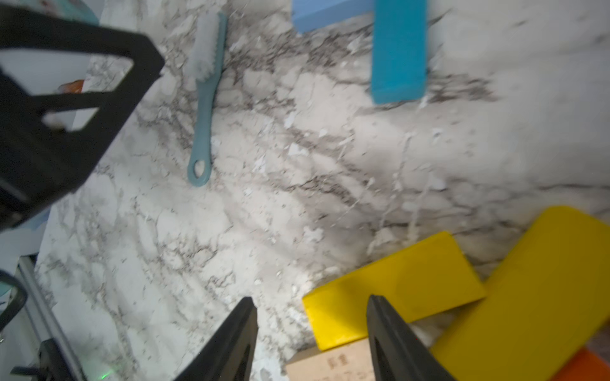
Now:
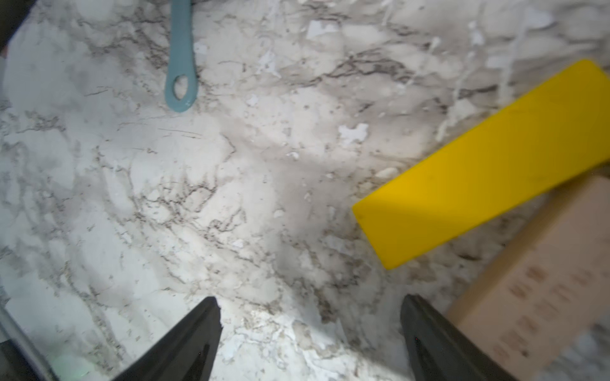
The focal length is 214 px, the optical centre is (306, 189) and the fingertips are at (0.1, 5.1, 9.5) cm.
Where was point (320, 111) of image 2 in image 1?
[292, 211]
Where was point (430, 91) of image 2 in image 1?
[365, 216]
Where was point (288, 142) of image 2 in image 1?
[269, 229]
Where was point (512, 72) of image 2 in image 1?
[418, 216]
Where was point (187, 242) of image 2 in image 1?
[192, 288]
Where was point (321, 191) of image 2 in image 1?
[289, 272]
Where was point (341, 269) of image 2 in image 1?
[297, 336]
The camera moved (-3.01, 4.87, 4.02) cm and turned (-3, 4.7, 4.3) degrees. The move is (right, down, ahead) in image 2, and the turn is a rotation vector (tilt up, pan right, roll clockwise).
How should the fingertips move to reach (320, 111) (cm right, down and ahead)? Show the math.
Match in image 1: (292, 211)
Lens distortion: small
With the camera's turn undone = (292, 211) rotated by (3, -4.7, -4.3) degrees = (276, 202)
Shift in y = 202 - 111 = 91 px
Pixels from centre = 202 - 189 = 13 px
Depth = (focal length × move down - pixels from centre × move ahead) / shift = (214 × 4.87 - 13 × 4.02) / 91 = (1042.18 - 52.26) / 91 = 989.92 / 91 = 10.9 cm
Right of the camera ≈ 0.7 cm
Down from the camera ≈ -3.7 cm
Offset = (right, down, depth) - fingertips = (0.7, -3.7, 10.9) - (0.1, 5.1, 9.5) = (0.6, -8.8, 1.4) cm
Would closing now pinch that exact spot? no
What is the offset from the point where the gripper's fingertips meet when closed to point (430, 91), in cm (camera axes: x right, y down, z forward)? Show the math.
Match in image 1: (365, 216)
Lens distortion: small, but non-square pixels can throw off triangulation
Estimated depth ≈ 9.8 cm
Right of the camera ≈ 5.7 cm
Down from the camera ≈ -4.2 cm
Offset = (right, down, depth) - fingertips = (5.7, -4.2, 9.8) - (0.1, 5.1, 9.5) = (5.6, -9.3, 0.3) cm
Would closing now pinch that exact spot? no
